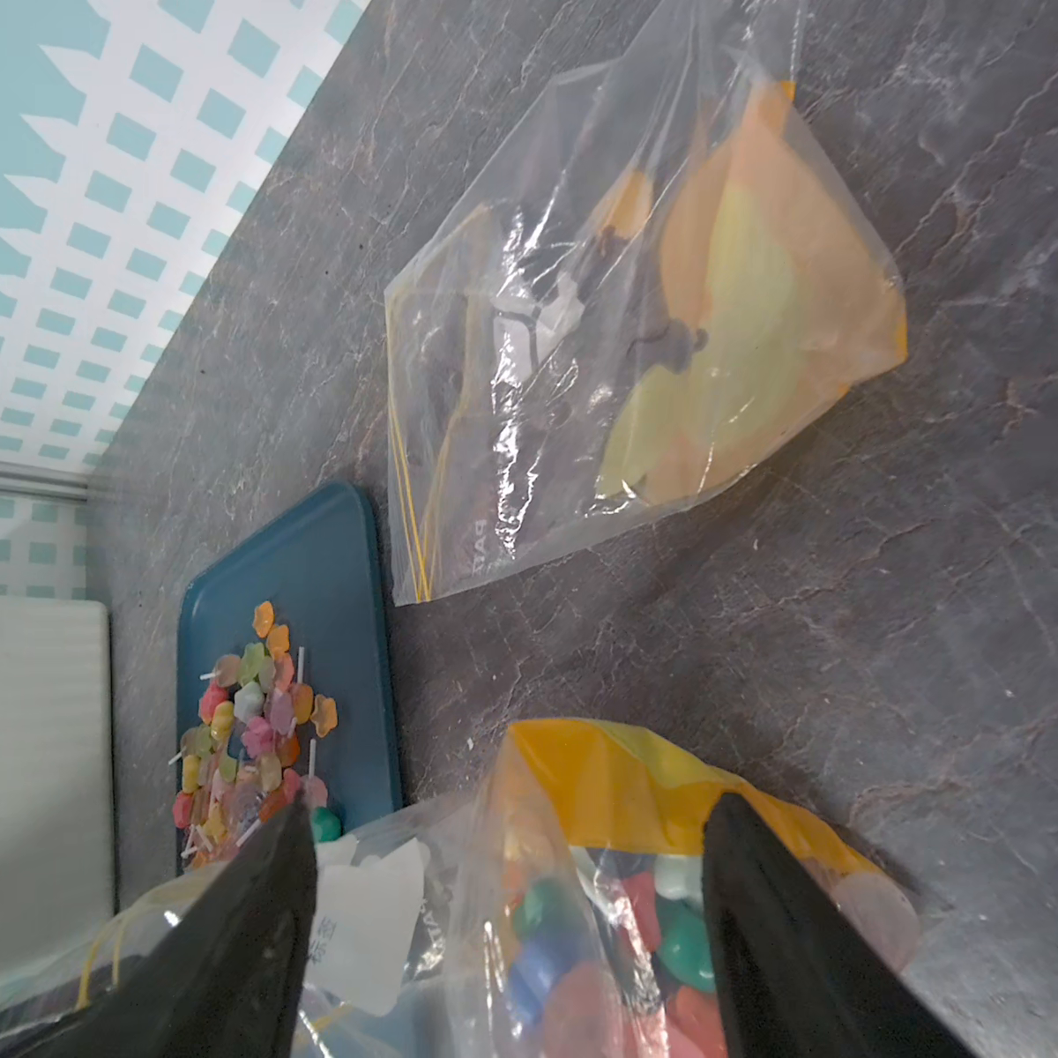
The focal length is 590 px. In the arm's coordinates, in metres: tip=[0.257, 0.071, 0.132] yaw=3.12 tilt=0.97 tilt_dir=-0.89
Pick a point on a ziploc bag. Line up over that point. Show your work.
Ziploc bag: pixel (647, 299)
Spot straight below the gripper: (777, 758)
Error right in the image ≈ -0.033 m
Error up in the image ≈ 0.158 m
Image right, in the arm's axes = (cos(yaw), sin(yaw)) = (cos(3.12), sin(3.12)) = (-1.000, 0.022)
Image up, in the arm's axes = (-sin(yaw), cos(yaw)) = (-0.022, -1.000)
Move = error right × image right + error up × image up = -0.033 × (-1.000, 0.022) + 0.158 × (-0.022, -1.000) = (0.030, -0.159) m
New position = tip + move = (0.257, 0.071) + (0.030, -0.159) = (0.287, -0.088) m
Distance to move = √(0.030² + (-0.159)²) = 0.162 m
Lined up to begin with (within 0.02 m)? 0.162 ≥ 0.02, so no
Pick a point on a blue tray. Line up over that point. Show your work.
Blue tray: pixel (306, 563)
Spot straight below the gripper: (777, 758)
Error right in the image ≈ -0.283 m
Error up in the image ≈ 0.081 m
Image right, in the arm's axes = (cos(yaw), sin(yaw)) = (cos(3.12), sin(3.12)) = (-1.000, 0.022)
Image up, in the arm's axes = (-sin(yaw), cos(yaw)) = (-0.022, -1.000)
Move = error right × image right + error up × image up = -0.283 × (-1.000, 0.022) + 0.081 × (-0.022, -1.000) = (0.281, -0.087) m
New position = tip + move = (0.257, 0.071) + (0.281, -0.087) = (0.538, -0.016) m
Distance to move = √(0.281² + (-0.087)²) = 0.294 m
Lined up to begin with (within 0.02 m)? 0.294 ≥ 0.02, so no
